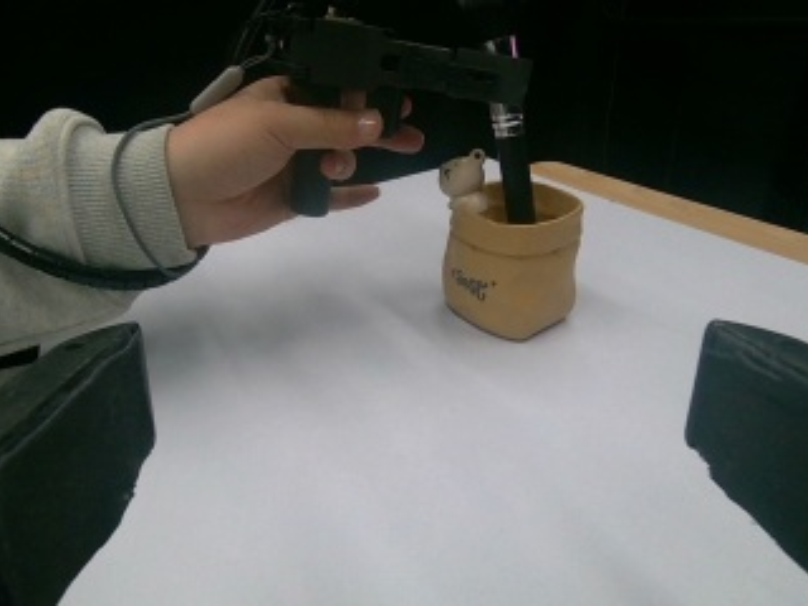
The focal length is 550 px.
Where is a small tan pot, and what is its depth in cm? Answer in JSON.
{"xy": [508, 261], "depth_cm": 31.1}
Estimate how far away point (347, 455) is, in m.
0.264
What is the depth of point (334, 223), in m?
0.528
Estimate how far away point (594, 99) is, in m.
1.402
